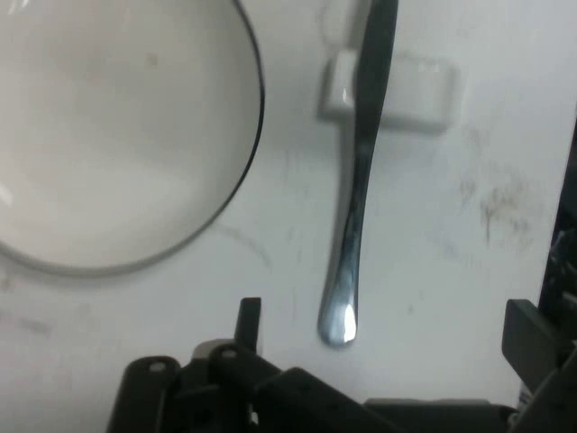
What depth would a depth sensor at the camera report for the knife at (347, 261) (cm)? Return JSON.
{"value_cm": 30.7}
From the knife at (347, 261), how far is the spot at (162, 336) (cm)? Return JSON.
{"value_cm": 11.4}
does the camera sit more than 19 cm from the spot at (118, 43)
Return JSON.
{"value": true}
depth of the spot at (162, 336)
Report lengths in cm. Return JSON.
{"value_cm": 31.1}
